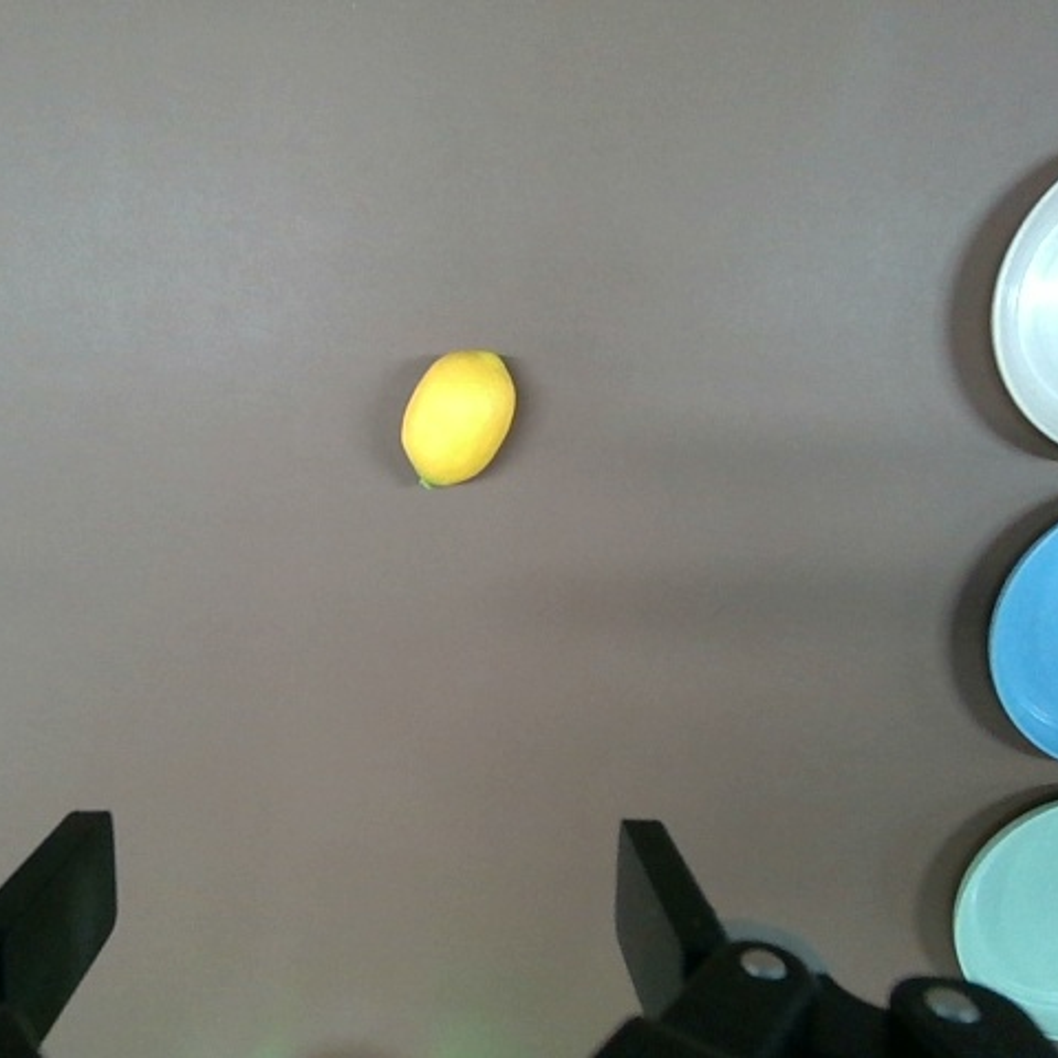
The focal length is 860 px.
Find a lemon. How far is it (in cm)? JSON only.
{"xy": [466, 397], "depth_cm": 50.3}
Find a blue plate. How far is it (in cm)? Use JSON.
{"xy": [1054, 644], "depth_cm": 56.6}
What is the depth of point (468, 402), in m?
0.503
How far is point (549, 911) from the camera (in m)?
0.637
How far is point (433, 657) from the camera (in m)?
0.598
